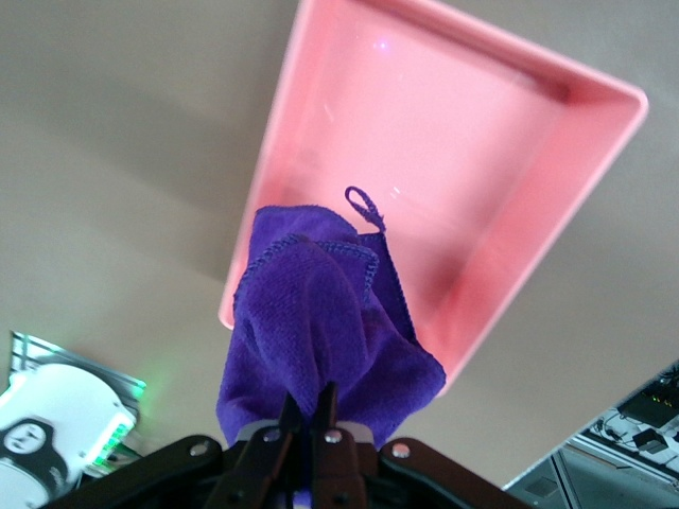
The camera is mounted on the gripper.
For the bin at (477, 137) and the cloth at (317, 330), how much farther from the camera is the first? I need it in centimetres. Round it. Tell me briefly.
24 cm, approximately.
If I'm looking through this camera, how far away is the spot at (634, 375)? I need it in centimetres. Round it. Tell me briefly.
Looks like 52 cm.
What distance separates the spot at (139, 361) from the camera? I need it in centimetres. Round it. Answer in a sentence.
It's roughly 59 cm from the lens.
Which object lies further away from the lens, the spot at (116, 34) or the spot at (637, 264)? Answer in a sentence.
It would be the spot at (637, 264).
What's the depth of the spot at (183, 48) in this frame? I need it in centimetres. Round it. Tell me briefly.
38 cm.
Please estimate how far the cloth at (317, 330) lies from the spot at (183, 48). I need it in centimetres. Round it. Tell me briefly.
34 cm or so.
From where this photo was taken, how far away is the spot at (302, 468)? I need it in centimetres. Round it. Answer in a sentence.
I'd estimate 13 cm.
Estimate the camera's range to the spot at (399, 157). I need it in centimetres. Round it. Tell me briefly.
Approximately 41 cm.
